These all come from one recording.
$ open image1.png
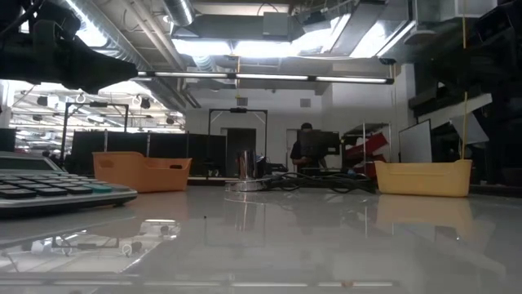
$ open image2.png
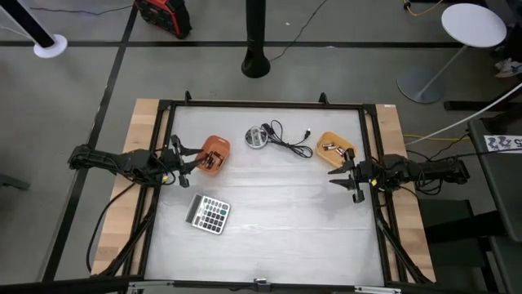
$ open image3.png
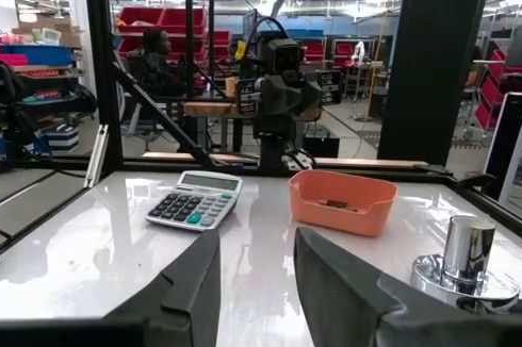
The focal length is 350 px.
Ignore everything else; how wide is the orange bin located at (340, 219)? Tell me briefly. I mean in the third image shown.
The orange bin located at (340, 219) measures 14.8 centimetres across.
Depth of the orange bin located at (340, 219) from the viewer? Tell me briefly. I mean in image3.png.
The orange bin located at (340, 219) sits 51.3 centimetres from the camera.
